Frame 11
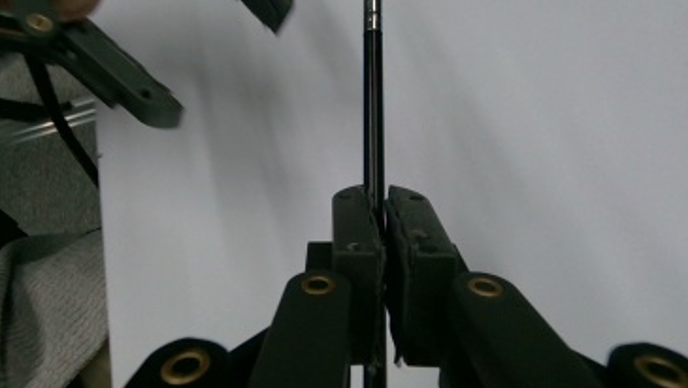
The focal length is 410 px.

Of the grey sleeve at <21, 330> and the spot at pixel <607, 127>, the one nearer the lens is the spot at pixel <607, 127>.
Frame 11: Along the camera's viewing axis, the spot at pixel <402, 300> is 7.4 centimeters out.
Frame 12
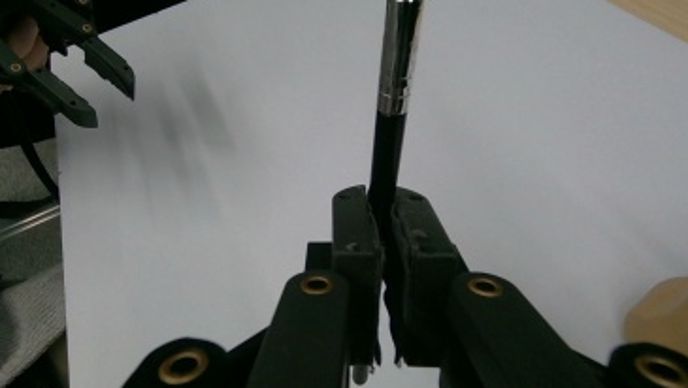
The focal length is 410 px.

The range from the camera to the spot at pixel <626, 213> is 24.8 centimeters.
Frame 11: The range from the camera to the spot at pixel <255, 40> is 29.1 centimeters.
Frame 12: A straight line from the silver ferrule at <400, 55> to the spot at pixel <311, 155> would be 24.3 centimeters long.
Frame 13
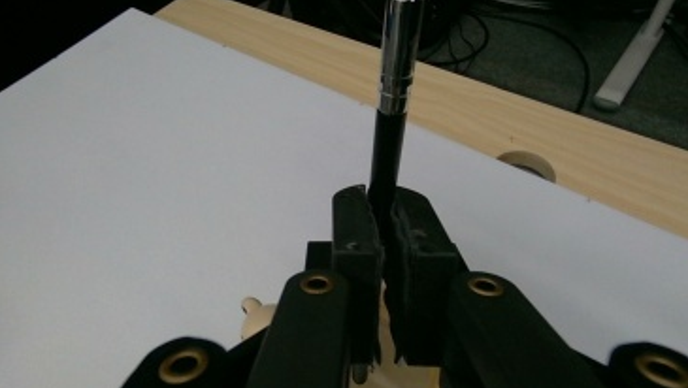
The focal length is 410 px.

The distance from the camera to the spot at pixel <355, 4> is 132.7 centimeters.
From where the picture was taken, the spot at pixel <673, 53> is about 116.8 centimeters away.
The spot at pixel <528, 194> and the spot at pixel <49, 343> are 35.5 centimeters apart.
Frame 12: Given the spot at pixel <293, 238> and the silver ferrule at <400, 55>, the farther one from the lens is the spot at pixel <293, 238>.
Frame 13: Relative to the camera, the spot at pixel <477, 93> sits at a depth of 38.6 centimeters.
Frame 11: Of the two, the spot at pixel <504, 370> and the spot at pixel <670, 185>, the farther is the spot at pixel <670, 185>.
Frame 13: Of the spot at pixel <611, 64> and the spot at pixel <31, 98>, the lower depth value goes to the spot at pixel <31, 98>.
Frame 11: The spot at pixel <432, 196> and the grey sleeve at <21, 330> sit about 30.3 centimeters from each other.
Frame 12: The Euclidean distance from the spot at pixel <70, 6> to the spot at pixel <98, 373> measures 23.8 centimeters.
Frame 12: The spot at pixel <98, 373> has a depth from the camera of 24.7 centimeters.
